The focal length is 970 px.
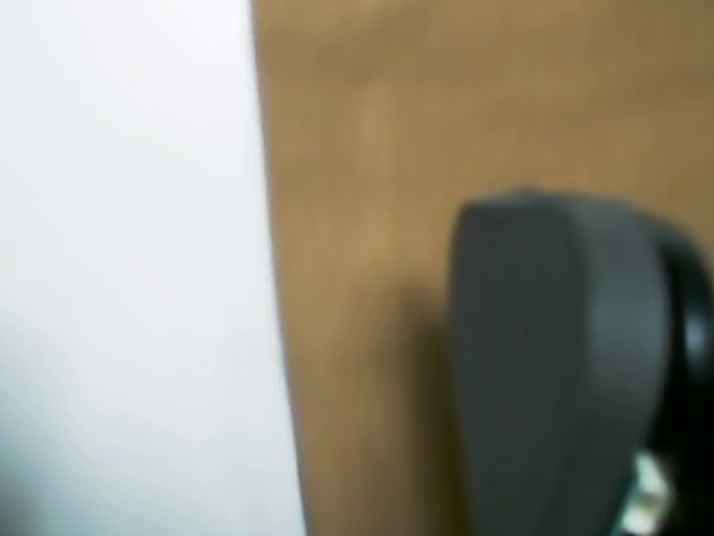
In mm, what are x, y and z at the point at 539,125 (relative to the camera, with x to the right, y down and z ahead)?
(27, -21, 154)

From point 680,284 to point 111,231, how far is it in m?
0.096

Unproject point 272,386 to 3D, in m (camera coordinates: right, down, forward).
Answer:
(-0.014, 0.019, 0.157)

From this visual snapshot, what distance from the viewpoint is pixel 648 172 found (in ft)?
0.515

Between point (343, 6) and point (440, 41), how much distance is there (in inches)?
0.60

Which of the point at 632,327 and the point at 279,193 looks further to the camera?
the point at 279,193

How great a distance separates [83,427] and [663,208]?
0.326ft

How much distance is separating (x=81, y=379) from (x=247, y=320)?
0.030 meters

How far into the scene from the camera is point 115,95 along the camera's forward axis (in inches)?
5.93

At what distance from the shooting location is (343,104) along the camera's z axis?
0.150m

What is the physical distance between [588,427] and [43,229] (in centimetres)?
10.2

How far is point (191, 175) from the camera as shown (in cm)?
15.3

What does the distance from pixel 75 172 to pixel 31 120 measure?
1.1 cm

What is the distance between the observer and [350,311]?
157 mm

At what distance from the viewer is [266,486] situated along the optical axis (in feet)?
0.524

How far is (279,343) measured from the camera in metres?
0.157

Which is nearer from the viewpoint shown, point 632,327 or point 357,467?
point 632,327

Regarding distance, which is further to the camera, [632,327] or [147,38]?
[147,38]

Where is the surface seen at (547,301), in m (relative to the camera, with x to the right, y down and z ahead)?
(0.017, 0.003, 0.090)

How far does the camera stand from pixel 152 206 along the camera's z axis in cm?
15.3

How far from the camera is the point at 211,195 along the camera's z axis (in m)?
0.153
